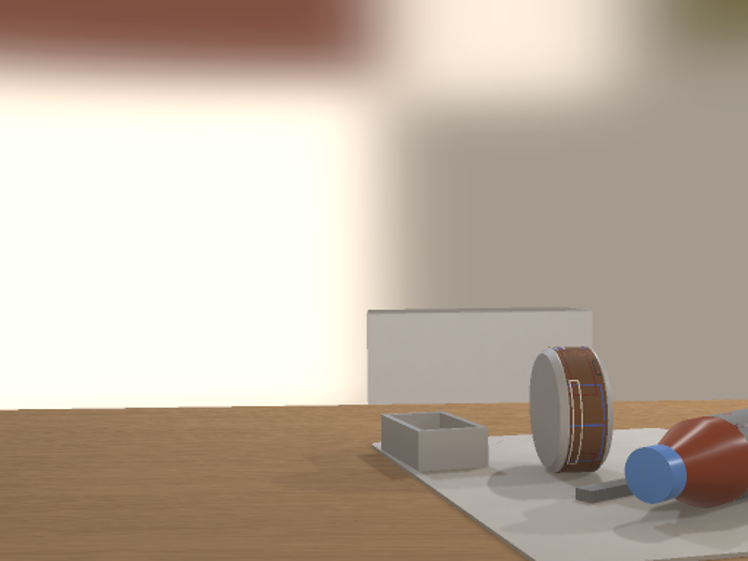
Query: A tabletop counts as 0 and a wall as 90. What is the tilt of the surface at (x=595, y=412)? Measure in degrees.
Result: 86
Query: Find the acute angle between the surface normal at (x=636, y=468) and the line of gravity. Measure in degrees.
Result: 90
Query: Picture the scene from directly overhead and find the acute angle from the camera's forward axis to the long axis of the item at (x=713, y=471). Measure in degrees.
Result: 49
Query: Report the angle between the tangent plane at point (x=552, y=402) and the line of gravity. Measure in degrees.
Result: 1
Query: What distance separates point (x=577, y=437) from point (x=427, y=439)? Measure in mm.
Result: 107
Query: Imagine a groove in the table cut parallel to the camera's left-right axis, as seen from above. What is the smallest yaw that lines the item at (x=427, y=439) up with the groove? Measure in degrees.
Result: 74
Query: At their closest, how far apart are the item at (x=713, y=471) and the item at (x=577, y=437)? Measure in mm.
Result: 50
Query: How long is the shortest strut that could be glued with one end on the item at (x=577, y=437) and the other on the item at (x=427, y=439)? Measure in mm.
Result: 33
